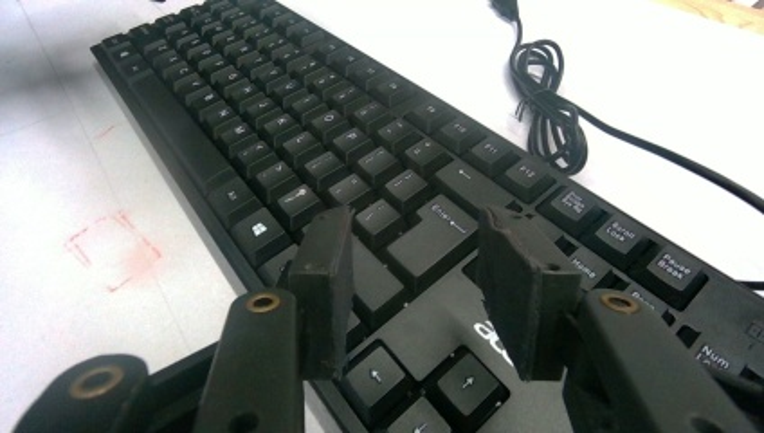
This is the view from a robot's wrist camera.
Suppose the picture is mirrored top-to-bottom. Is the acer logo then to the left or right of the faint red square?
right
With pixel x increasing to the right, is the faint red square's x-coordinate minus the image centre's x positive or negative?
negative
